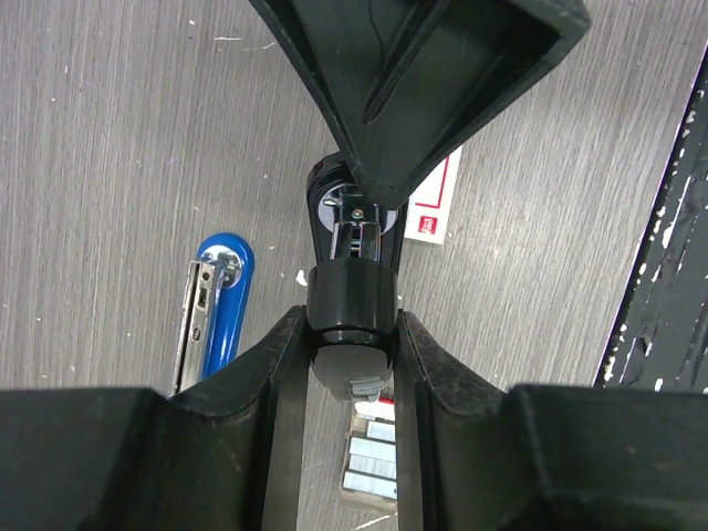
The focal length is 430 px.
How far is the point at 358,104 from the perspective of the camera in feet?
0.373

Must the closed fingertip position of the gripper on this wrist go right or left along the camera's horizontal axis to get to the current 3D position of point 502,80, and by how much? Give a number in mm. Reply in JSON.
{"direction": "right", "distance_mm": 35}

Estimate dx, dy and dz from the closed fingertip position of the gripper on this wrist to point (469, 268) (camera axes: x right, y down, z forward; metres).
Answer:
(0.072, -0.016, 0.113)

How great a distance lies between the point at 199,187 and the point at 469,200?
0.556 ft

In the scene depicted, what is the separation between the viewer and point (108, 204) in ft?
0.943

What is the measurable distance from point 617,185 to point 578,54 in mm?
76

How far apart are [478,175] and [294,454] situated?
0.203 m

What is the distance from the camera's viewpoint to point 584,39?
0.777 ft

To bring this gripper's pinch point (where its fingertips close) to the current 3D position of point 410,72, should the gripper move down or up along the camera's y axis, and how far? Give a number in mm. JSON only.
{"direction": "up", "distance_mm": 63}

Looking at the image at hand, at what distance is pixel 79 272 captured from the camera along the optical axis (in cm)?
29.8

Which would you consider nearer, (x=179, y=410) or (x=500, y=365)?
(x=179, y=410)

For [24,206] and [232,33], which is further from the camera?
[24,206]

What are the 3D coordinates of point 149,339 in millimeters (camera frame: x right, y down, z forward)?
(-141, 50, 298)

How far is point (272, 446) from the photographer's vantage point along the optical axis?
0.070m

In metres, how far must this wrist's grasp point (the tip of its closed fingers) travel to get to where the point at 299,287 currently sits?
0.133

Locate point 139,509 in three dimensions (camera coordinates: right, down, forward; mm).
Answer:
(-17, 20, 35)

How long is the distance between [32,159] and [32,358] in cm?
14.3

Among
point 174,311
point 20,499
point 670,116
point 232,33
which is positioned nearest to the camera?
point 20,499

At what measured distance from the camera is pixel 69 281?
30.0cm

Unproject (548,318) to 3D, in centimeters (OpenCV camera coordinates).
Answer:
(11.7, 3.1, 26.1)

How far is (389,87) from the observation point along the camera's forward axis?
0.352 feet

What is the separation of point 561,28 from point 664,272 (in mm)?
226

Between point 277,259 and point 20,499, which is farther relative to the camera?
point 277,259

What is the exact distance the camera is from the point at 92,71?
0.276m

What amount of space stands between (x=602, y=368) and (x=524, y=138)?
0.480 feet

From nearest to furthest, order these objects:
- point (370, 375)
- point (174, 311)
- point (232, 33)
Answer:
point (370, 375), point (232, 33), point (174, 311)

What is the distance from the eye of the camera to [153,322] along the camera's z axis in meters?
0.296
